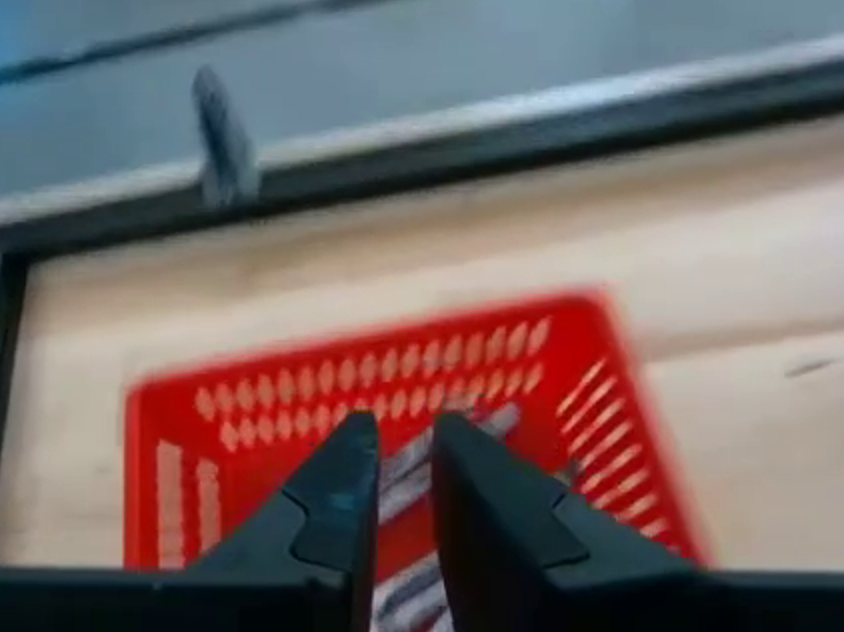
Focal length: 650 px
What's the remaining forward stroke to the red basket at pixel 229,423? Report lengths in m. 0.108
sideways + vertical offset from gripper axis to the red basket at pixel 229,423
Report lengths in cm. 5.3 to the left; 5.3 down
